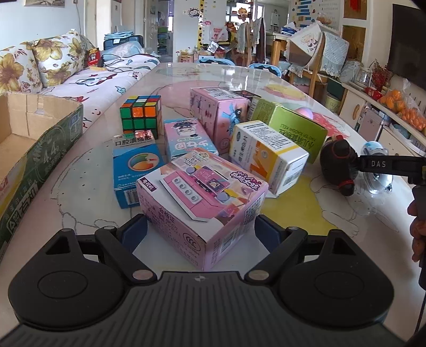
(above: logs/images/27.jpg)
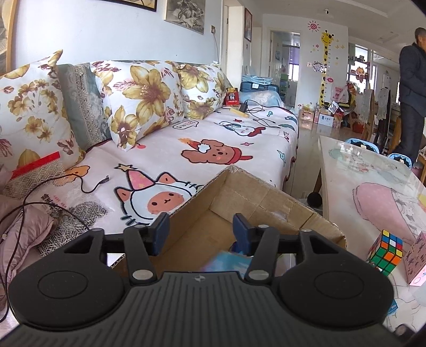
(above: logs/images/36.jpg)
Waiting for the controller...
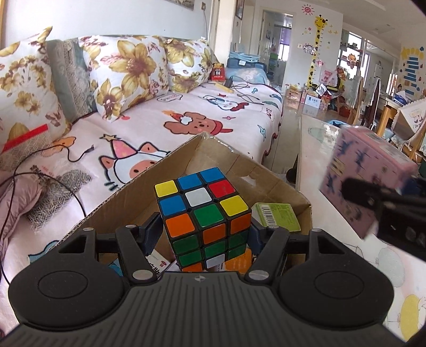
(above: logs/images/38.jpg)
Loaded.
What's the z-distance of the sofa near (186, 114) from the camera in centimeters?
84.5
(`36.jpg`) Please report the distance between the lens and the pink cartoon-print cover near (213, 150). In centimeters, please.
78.3
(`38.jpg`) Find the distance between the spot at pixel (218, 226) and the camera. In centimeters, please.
10.0
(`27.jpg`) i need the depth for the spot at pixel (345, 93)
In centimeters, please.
119.9
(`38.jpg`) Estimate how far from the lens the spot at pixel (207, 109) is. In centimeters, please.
94.1
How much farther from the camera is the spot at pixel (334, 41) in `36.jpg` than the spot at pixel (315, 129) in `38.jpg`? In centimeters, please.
183.3
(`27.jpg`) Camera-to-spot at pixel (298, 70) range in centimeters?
161.8
